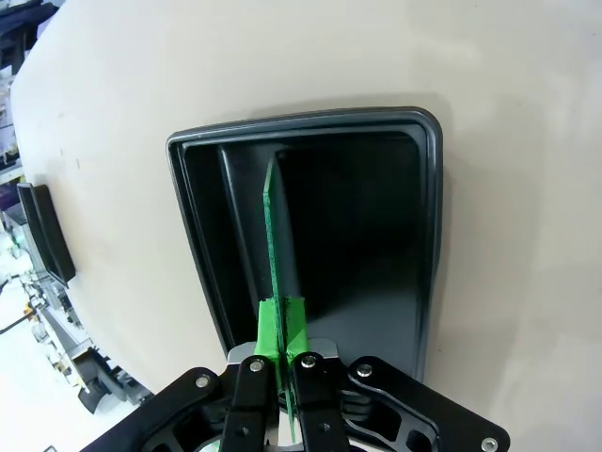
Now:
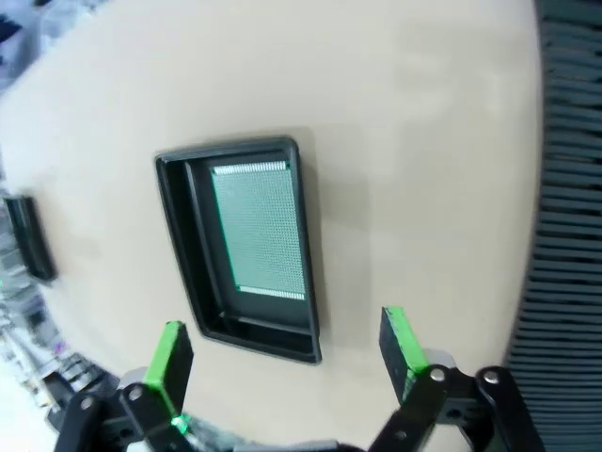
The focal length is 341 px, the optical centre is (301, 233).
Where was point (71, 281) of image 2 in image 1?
[89, 280]
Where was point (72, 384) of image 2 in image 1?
[107, 362]
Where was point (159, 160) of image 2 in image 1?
[175, 145]
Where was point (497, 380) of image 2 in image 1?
on the gripper
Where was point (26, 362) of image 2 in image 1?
[58, 342]
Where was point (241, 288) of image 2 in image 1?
hidden
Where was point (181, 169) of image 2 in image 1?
[212, 155]
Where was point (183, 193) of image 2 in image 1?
[217, 196]
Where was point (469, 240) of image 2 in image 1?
out of view
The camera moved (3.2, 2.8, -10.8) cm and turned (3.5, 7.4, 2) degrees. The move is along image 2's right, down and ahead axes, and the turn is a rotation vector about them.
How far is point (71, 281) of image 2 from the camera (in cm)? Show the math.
Match in image 1: (89, 280)
Lens distortion: too large to triangulate
Depth by eye ≈ 52.0 cm
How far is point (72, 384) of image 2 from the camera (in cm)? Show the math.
Match in image 1: (107, 362)
Lens distortion: too large to triangulate
Depth by eye ≈ 262.3 cm
